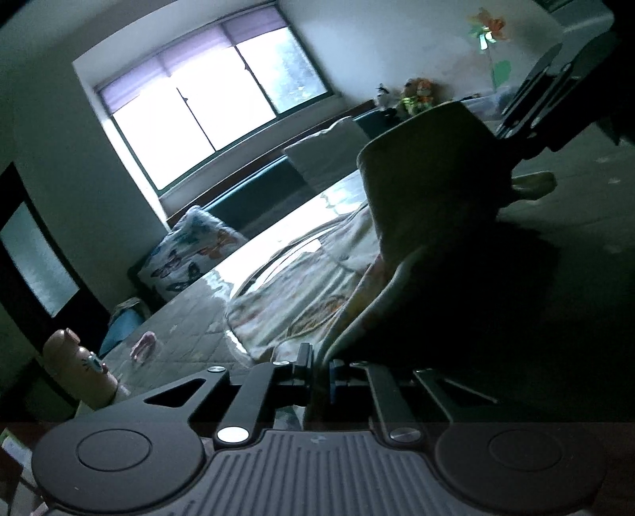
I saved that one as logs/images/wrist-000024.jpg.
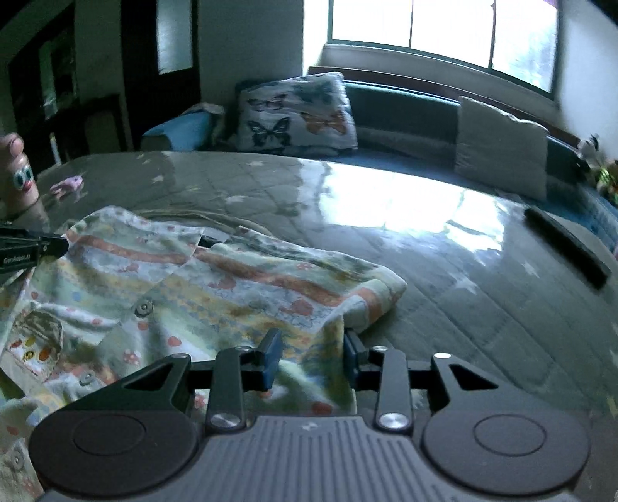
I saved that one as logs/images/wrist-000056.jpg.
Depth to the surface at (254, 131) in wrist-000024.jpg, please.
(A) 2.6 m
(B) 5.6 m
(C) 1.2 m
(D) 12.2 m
(A)
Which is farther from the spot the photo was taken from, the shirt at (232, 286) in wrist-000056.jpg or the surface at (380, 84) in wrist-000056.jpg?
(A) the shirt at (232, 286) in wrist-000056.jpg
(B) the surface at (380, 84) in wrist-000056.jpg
(B)
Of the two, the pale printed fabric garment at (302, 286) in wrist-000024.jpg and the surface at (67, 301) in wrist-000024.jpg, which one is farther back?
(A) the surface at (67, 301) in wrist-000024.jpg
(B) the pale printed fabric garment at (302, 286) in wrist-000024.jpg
(A)
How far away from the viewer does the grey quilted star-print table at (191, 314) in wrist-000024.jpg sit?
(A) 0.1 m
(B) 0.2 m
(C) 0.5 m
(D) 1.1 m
(C)
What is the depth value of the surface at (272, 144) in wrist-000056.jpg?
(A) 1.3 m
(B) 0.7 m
(A)
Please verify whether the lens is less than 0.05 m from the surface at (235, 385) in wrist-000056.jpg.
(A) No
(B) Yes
(A)
